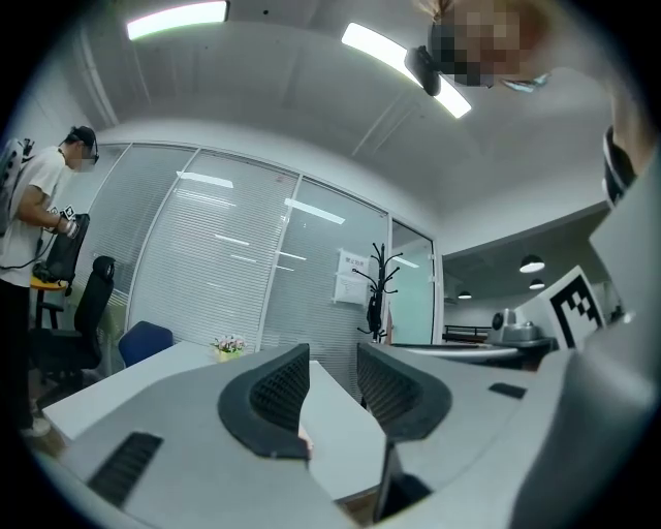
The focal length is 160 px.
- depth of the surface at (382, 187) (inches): 70.0
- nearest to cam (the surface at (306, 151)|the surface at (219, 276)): surface at (219, 276)
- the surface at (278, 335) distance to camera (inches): 41.5
